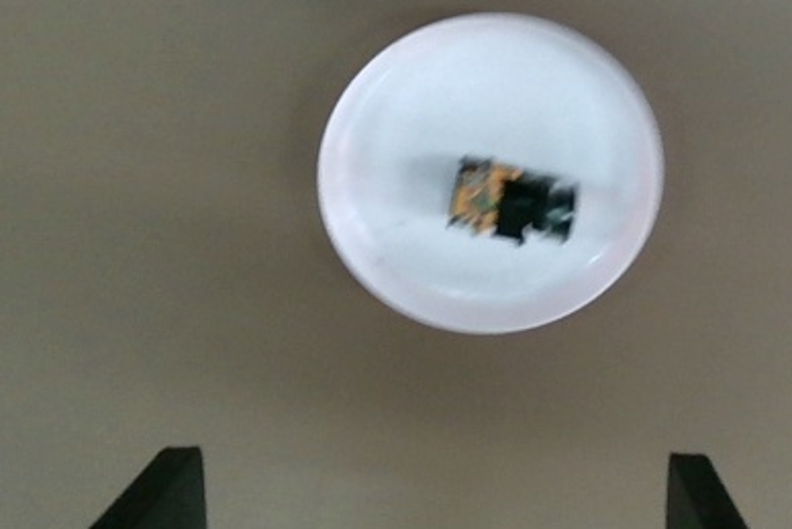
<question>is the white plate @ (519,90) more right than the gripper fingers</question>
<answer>yes</answer>
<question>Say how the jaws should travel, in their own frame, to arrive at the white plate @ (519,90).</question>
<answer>right: 26 mm, up: 79 mm and forward: 271 mm</answer>
